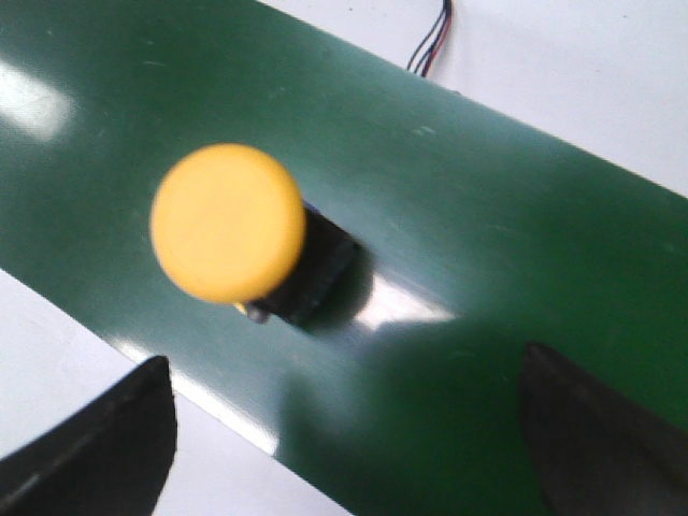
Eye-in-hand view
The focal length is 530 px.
Prompt: How much do I need to move up or down, in my own frame, to center the gripper on the yellow button? Answer in cm.
Response: 3.4 centimetres up

Prompt: How much farther forward along the gripper's pointing direction is the yellow button than the fingertips? Answer in cm.
Response: approx. 2.1 centimetres

Prompt: What's the sideways correction so the jaws line up with the yellow button? Answer in cm.
Response: 3.0 centimetres to the left

